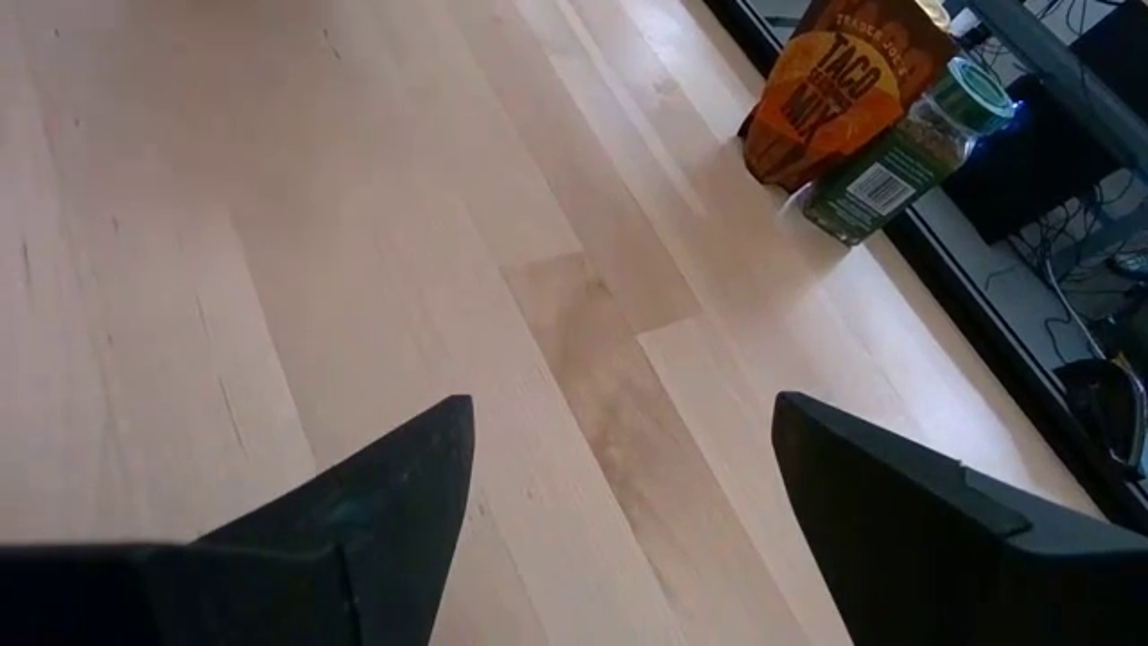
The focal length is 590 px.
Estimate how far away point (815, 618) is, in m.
0.230
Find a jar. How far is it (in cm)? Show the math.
Position in the image: (910, 158)
Edge pixels: (886, 131), (934, 185)
Apparent size = √((934 - 886)² + (185 - 131)²) = 72 px
Physical size ≈ 4.2 cm
Distance from the camera = focal length · physical size / apparent size = 590 · 4.2 / 72 = 34.4 cm
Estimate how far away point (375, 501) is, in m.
0.066
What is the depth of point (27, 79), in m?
0.214
